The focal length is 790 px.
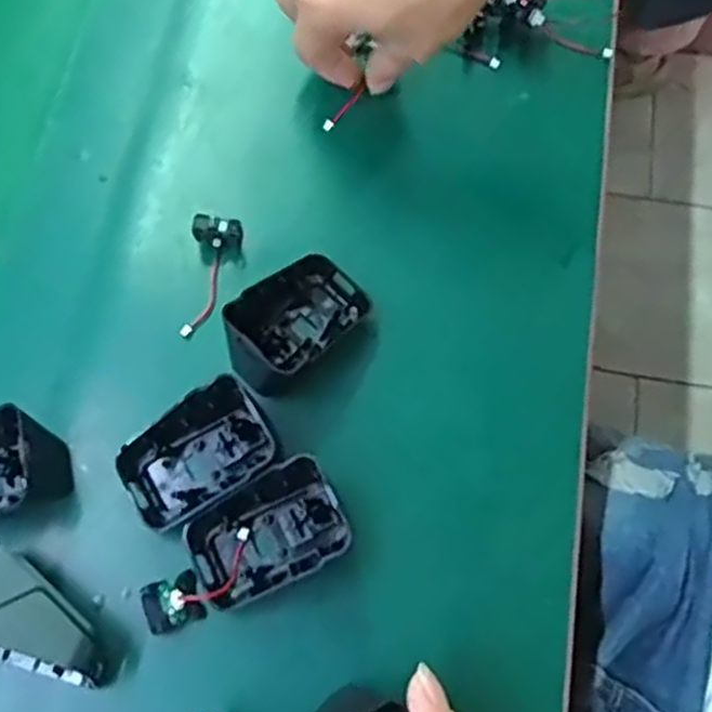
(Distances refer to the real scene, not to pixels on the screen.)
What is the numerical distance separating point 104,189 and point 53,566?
0.630ft

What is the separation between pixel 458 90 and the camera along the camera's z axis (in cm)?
44.4

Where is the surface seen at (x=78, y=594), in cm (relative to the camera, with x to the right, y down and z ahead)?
(-12.4, 10.5, 35.5)

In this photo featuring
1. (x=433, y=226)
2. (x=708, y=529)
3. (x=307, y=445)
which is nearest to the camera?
(x=307, y=445)

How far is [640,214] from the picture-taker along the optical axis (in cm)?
125.1

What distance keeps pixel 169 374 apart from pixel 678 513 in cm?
30.1

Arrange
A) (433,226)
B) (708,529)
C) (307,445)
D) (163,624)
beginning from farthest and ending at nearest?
(708,529) > (433,226) > (307,445) > (163,624)

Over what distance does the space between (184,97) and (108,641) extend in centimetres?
27.8

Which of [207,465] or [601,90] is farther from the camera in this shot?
[601,90]

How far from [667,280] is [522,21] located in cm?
85.1

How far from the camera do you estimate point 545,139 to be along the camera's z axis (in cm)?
43.5

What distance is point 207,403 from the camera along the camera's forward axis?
0.346 metres

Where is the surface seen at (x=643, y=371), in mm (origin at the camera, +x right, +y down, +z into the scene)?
(415, 20, 1160)

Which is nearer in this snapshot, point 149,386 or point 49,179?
point 149,386

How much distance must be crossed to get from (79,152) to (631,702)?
1.386 ft

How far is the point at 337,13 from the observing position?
351mm

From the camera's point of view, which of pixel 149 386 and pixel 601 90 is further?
pixel 601 90

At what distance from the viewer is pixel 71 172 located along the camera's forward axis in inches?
16.69

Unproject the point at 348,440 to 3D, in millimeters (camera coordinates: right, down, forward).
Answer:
(-4, 40, 380)

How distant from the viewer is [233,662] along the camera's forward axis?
0.343 meters

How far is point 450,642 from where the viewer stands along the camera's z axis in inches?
14.23

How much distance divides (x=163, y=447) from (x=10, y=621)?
92mm

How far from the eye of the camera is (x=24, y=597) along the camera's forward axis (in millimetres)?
311
